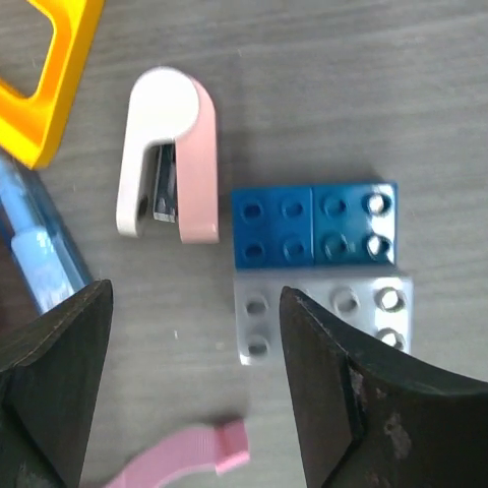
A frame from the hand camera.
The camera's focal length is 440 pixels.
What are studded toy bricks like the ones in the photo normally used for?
They are normally joined together to build models and toys.
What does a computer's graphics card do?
It produces the images that are shown on the computer's screen.
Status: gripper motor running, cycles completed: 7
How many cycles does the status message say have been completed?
7 cycles
Set the gripper width for the white-and-pink stapler at (170, 153): how wide is it (metres)?
Looks like 0.035 m.
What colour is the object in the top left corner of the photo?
The object in the top left corner is yellow.
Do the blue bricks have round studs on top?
Yes, they do.
